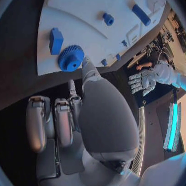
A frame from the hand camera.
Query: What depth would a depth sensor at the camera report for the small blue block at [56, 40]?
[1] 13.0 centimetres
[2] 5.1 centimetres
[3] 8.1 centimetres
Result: [2] 5.1 centimetres
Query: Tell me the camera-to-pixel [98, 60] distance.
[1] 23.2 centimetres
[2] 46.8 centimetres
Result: [1] 23.2 centimetres
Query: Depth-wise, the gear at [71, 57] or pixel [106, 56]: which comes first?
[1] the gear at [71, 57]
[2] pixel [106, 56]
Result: [1] the gear at [71, 57]
